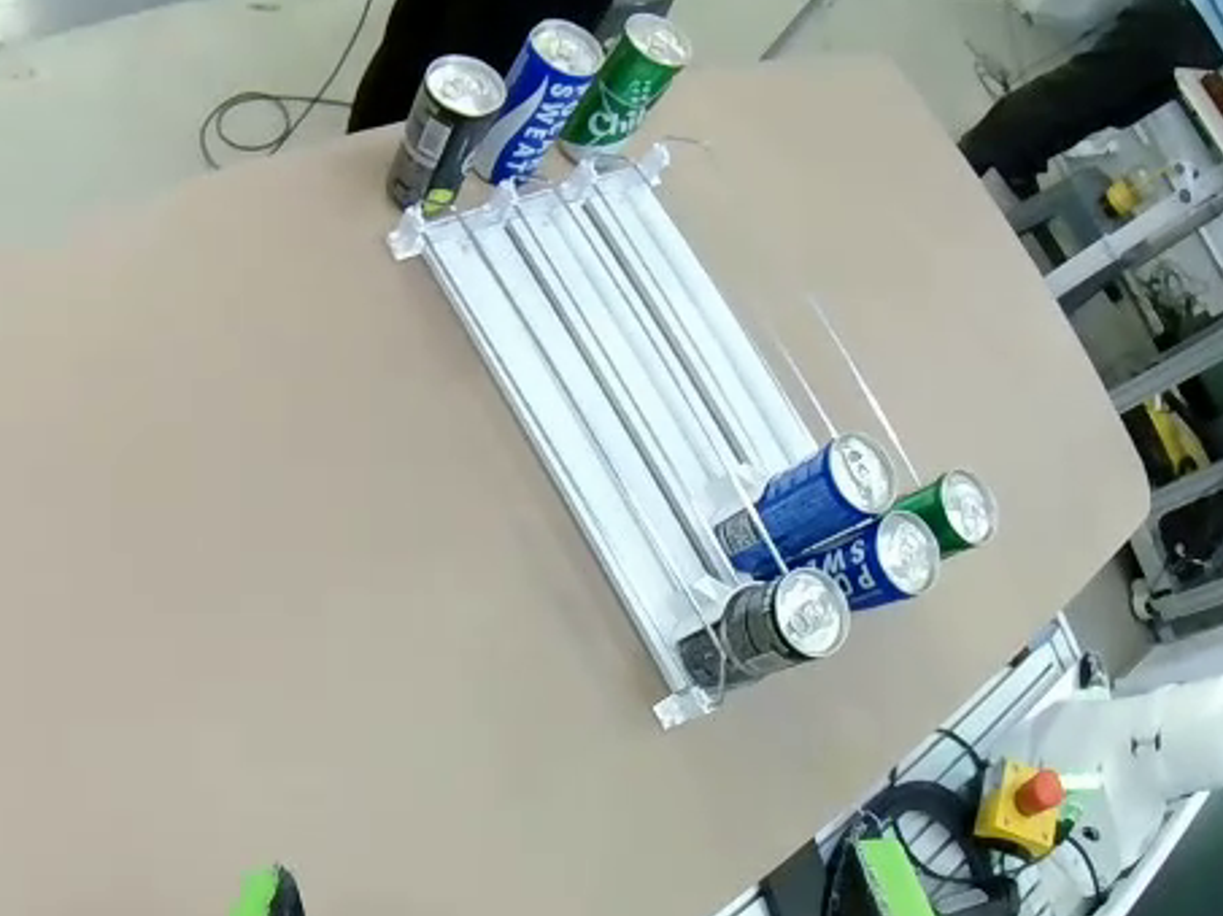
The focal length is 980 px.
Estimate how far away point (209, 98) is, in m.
1.60
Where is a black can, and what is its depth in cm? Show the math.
Location: (789, 620)
Endpoints: (750, 584), (776, 669)
Apparent size = √((776 − 750)² + (669 − 584)²) = 89 px
Physical size ≈ 5.2 cm
Distance = focal length × physical size / apparent size = 980 × 5.2 / 89 = 57.3 cm
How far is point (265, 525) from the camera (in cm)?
56.5
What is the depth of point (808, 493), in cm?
56.3
